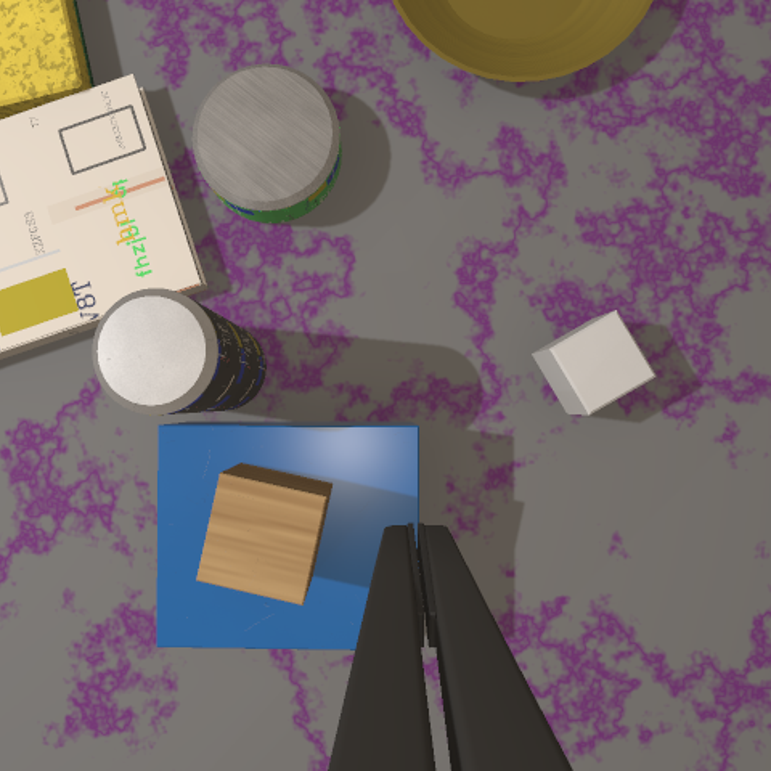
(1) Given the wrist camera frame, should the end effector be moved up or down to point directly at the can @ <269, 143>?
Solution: up
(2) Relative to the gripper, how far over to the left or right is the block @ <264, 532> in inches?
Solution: 2.1 in left
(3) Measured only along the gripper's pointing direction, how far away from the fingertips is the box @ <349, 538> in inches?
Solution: 6.0 in
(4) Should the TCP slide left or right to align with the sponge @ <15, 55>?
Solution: left
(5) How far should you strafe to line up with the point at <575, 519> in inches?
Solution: 4.7 in right
